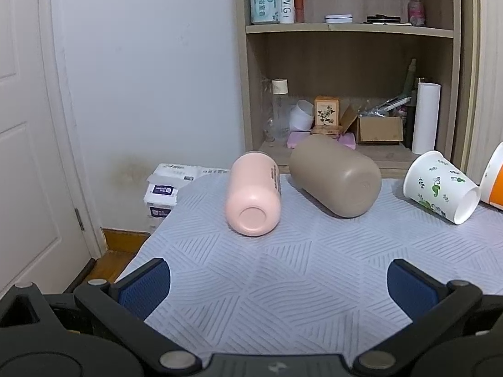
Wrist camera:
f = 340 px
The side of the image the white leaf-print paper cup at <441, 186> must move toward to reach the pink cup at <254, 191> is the left.
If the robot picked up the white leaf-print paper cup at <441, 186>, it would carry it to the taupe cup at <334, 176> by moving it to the left in the frame.
